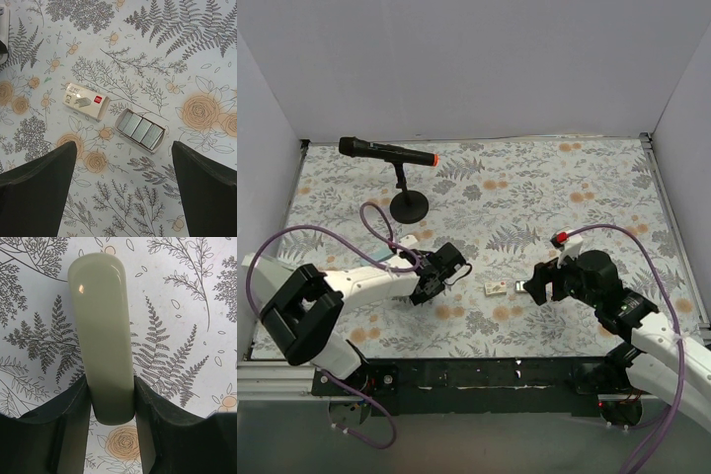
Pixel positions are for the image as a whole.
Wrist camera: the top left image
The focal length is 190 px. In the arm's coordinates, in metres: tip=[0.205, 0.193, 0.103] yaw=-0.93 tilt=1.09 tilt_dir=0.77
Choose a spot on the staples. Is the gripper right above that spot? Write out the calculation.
Staples: at (141, 130)
Spot straight below the gripper: (142, 151)
Gap right in the image ≈ 0.001 m
Gap up in the image ≈ 0.023 m
Image right, in the arm's axes = (cos(yaw), sin(yaw)) = (cos(-0.93), sin(-0.93)) = (0.598, -0.802)
Image up, in the arm's axes = (-sin(yaw), cos(yaw)) = (0.802, 0.598)
Move = gap right × image right + gap up × image up = 0.001 × (0.598, -0.802) + 0.023 × (0.802, 0.598) = (0.019, 0.013) m
Goal = tip + move = (0.205, 0.193) + (0.019, 0.013) = (0.224, 0.206) m
Length of the move = √(0.019² + 0.013²) = 0.023 m
Lined up (within 0.02 m)? 0.023 ≥ 0.02, so no
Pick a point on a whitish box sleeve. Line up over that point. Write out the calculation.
Whitish box sleeve: at (86, 100)
Spot straight below the gripper: (142, 151)
Gap right in the image ≈ -0.065 m
Gap up in the image ≈ 0.061 m
Image right, in the arm's axes = (cos(yaw), sin(yaw)) = (cos(-0.93), sin(-0.93)) = (0.598, -0.802)
Image up, in the arm's axes = (-sin(yaw), cos(yaw)) = (0.802, 0.598)
Move = gap right × image right + gap up × image up = -0.065 × (0.598, -0.802) + 0.061 × (0.802, 0.598) = (0.010, 0.089) m
Goal = tip + move = (0.205, 0.193) + (0.010, 0.089) = (0.215, 0.282) m
Length of the move = √(0.010² + 0.089²) = 0.090 m
Lined up to begin with (within 0.02 m)? 0.090 ≥ 0.02, so no
